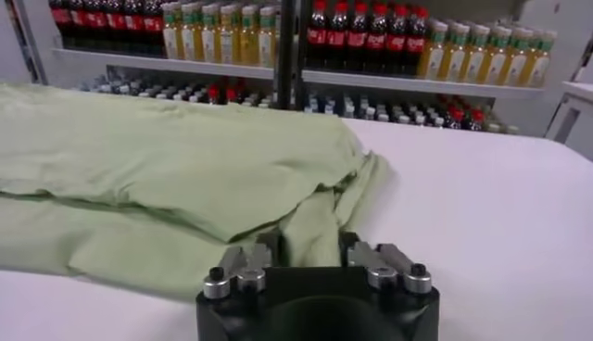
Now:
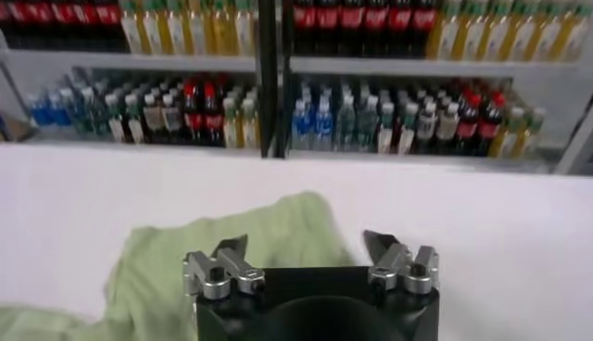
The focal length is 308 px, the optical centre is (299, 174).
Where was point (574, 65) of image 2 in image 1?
[539, 90]
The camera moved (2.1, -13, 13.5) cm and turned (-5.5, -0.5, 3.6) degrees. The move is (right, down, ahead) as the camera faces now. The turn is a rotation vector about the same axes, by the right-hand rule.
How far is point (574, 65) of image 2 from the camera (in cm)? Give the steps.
Same point in image 1: (539, 90)
Lens distortion: small
Corrected for the turn = (539, 90) rotated by (5.5, 0.5, -3.6) degrees = (545, 41)
Disparity in x = 545 - 574 = -29 px
Pixels from centre = 545 - 299 = 246 px
Depth = (focal length * move right - pixels from centre * move ahead) / disparity = (308 * 2.1 - 246 * 13.5) / (-29) = (646.8 - 3321) / (-29) = -2674.2 / (-29) = 92.2 cm
